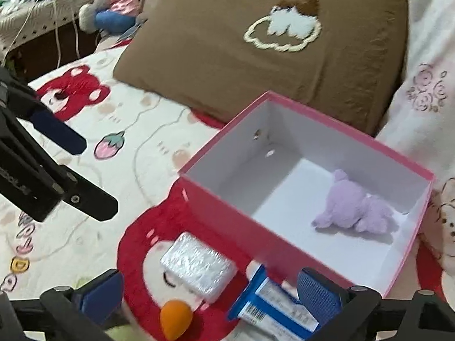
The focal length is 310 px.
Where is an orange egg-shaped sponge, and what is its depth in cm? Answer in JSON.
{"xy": [175, 319], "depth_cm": 33.9}
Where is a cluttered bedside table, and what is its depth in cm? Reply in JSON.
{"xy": [45, 1], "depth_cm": 92.9}
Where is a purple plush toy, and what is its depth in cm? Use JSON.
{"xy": [354, 210], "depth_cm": 38.5}
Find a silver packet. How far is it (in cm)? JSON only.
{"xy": [198, 268], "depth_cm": 38.0}
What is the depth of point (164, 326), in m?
0.34
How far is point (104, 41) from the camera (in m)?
1.04
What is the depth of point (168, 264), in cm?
38.9
